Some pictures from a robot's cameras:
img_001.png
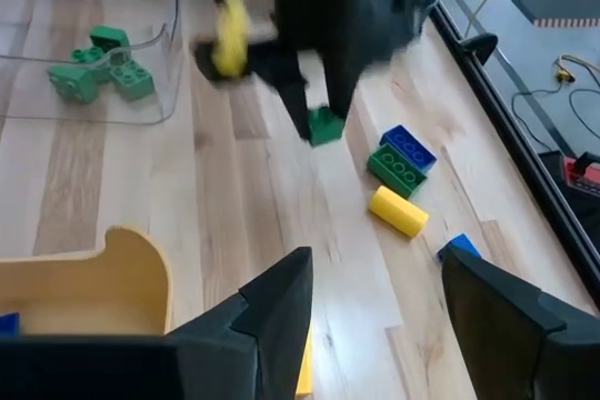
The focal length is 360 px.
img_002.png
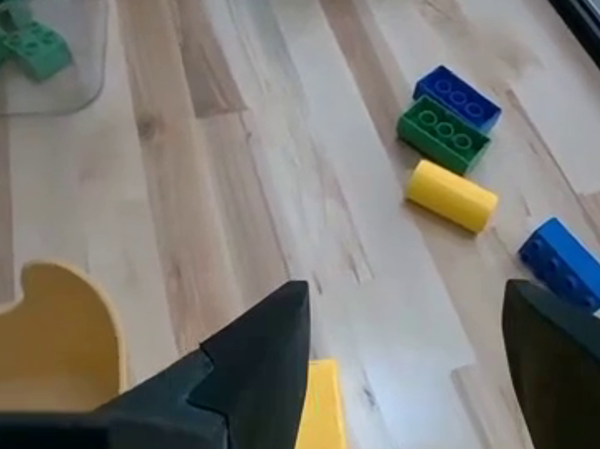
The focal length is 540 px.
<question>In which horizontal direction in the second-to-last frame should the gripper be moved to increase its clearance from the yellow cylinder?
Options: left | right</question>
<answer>left</answer>
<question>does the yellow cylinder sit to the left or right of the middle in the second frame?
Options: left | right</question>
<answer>right</answer>
